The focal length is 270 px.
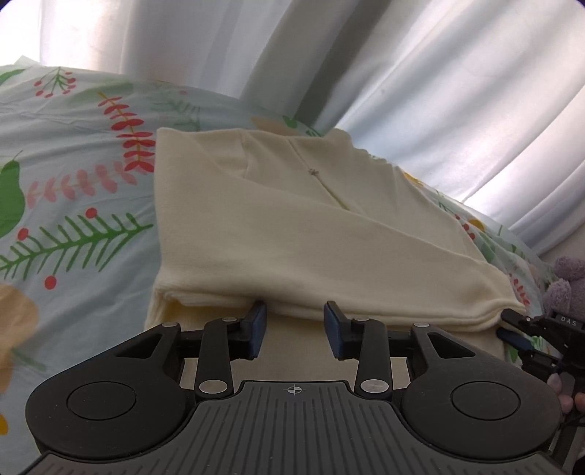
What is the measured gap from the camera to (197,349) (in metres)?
0.088

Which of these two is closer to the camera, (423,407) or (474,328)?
(423,407)

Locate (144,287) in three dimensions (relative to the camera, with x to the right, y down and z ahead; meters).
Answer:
(-0.093, 0.028, 0.151)

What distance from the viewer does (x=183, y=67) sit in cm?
28.5

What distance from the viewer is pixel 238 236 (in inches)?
7.19

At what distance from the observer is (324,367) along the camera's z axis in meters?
0.163

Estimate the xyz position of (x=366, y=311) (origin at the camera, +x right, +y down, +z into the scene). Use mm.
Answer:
(51, 49, 185)

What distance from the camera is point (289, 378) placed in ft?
0.495

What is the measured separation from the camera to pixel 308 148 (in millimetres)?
289

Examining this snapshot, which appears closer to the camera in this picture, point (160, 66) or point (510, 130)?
point (160, 66)

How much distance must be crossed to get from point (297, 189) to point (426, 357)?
202 millimetres

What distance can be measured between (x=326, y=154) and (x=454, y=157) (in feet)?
0.950

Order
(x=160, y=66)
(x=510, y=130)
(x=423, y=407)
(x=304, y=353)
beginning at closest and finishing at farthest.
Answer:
(x=423, y=407) → (x=304, y=353) → (x=160, y=66) → (x=510, y=130)

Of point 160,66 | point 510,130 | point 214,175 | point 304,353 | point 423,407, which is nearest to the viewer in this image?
point 423,407

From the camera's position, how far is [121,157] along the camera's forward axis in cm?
19.4

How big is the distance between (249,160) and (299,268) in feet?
0.380

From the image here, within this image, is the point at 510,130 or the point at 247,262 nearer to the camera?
the point at 247,262

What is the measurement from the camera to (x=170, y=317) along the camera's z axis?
0.448ft

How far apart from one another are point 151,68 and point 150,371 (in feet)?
1.206

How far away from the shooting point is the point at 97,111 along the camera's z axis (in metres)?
0.203

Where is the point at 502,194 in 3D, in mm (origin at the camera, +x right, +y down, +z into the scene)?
(451, -103, 458)

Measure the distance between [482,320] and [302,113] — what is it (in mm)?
358

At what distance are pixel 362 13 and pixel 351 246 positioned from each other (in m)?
0.281
